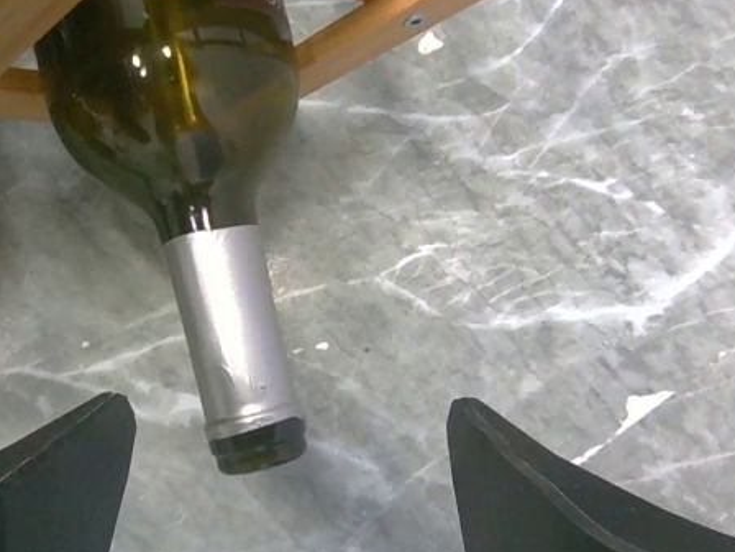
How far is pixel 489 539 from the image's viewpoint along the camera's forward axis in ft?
0.371

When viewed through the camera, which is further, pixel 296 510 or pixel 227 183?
pixel 296 510

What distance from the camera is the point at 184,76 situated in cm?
19.0

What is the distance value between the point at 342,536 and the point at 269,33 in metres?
0.191

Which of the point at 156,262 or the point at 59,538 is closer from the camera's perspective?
the point at 59,538

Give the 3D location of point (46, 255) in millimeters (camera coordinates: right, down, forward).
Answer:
(-130, -8, 279)

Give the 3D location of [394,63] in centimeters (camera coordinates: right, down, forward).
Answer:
(1.1, -8.9, 30.8)

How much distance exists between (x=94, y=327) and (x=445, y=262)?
0.479ft

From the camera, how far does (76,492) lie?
0.112 metres

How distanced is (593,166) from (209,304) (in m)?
0.191

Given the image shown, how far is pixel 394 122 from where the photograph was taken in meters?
0.305

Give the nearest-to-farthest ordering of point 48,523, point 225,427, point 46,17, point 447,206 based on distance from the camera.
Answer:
point 48,523, point 46,17, point 225,427, point 447,206

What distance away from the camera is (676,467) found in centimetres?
30.4

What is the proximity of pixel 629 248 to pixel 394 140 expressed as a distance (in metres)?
0.110

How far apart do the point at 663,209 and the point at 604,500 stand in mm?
252

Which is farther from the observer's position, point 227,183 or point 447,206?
point 447,206

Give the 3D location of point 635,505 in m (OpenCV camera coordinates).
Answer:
(0.033, 0.028, 0.089)

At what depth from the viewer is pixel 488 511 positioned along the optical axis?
114mm

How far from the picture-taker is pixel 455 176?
1.003 feet

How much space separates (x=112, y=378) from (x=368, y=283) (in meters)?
0.111

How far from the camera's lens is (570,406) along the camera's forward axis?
30.1 cm

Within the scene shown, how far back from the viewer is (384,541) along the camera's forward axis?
28.4 centimetres

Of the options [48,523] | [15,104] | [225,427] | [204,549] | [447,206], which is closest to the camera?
[48,523]
